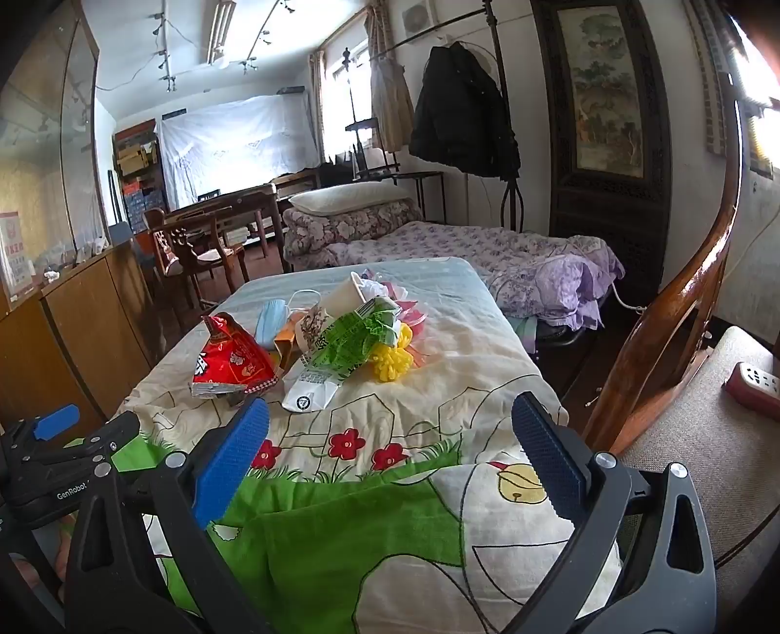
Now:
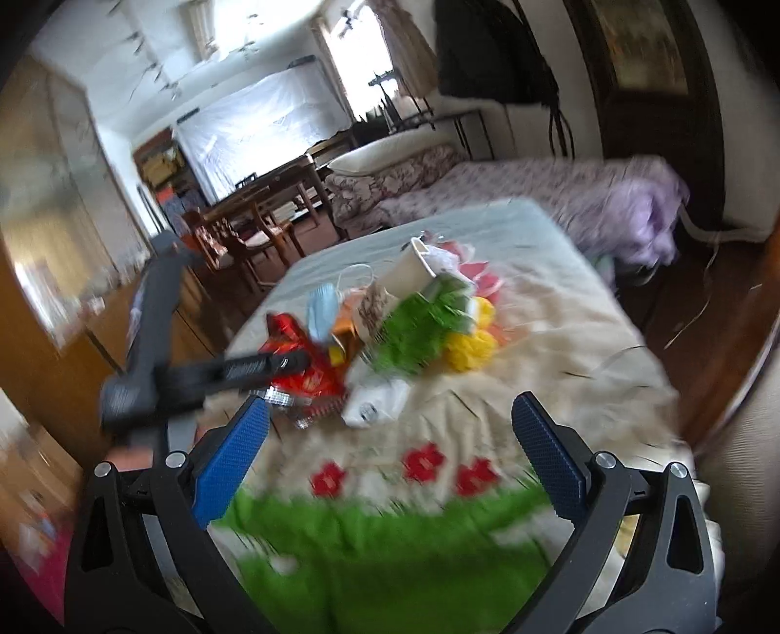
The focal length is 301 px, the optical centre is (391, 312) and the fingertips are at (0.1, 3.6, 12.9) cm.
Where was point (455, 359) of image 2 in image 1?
[379, 370]
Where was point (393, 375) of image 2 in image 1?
[327, 377]
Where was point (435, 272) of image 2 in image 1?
[368, 297]
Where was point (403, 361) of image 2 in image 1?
[337, 360]
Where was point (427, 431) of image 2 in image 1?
[351, 421]
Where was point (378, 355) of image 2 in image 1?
[316, 356]
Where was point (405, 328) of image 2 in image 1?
[342, 335]
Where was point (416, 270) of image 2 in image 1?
[352, 296]
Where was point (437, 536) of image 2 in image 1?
[355, 497]
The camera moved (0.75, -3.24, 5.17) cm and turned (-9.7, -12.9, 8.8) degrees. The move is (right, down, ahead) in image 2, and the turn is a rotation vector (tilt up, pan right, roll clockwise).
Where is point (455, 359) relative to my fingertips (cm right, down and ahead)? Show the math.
Same point in image 1: (379, 370)
Lens distortion: small
Corrected for the turn = (379, 370) rotated by (9.7, 12.9, -8.8) degrees = (452, 315)
Disparity in y = 315 − 359 = -44 px
Pixels from centre = 315 − 312 = 3 px
Depth = (focal length × move down − pixels from centre × move ahead) ÷ disparity = (301 × (-3.24) − 3 × 5.17) ÷ (-44) = (-975.24 − 15.51) ÷ (-44) = -990.75 ÷ (-44) = 22.5 cm
Right of the camera = (x − centre x) × depth ÷ focal length = (455 − 391) × 22.5 ÷ 301 = 4.8 cm
Down from the camera = (y − centre y) × depth ÷ focal length = (359 − 312) × 22.5 ÷ 301 = 3.5 cm
Offset = (right, down, depth) − fingertips = (4.8, 3.5, 22.5) − (0.1, 3.6, 12.9) = (4.7, -0.1, 9.6) cm
Between the fingers? no
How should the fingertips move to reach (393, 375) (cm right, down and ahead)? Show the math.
Same point in image 1: (327, 377)
Lens distortion: small
Corrected for the turn = (327, 377) rotated by (9.7, 12.9, -8.8) degrees = (403, 328)
Disparity in y = 328 − 375 = -47 px
Pixels from centre = 328 − 312 = 16 px
Depth = (focal length × move down − pixels from centre × move ahead) ÷ disparity = (301 × (-3.24) − 16 × 5.17) ÷ (-47) = (-975.24 − 82.72) ÷ (-47) = -1057.96 ÷ (-47) = 22.5 cm
Right of the camera = (x − centre x) × depth ÷ focal length = (393 − 391) × 22.5 ÷ 301 = 0.1 cm
Down from the camera = (y − centre y) × depth ÷ focal length = (375 − 312) × 22.5 ÷ 301 = 4.7 cm
Offset = (right, down, depth) − fingertips = (0.1, 4.7, 22.5) − (0.1, 3.6, 12.9) = (0.0, 1.1, 9.6) cm
Between the fingers? no
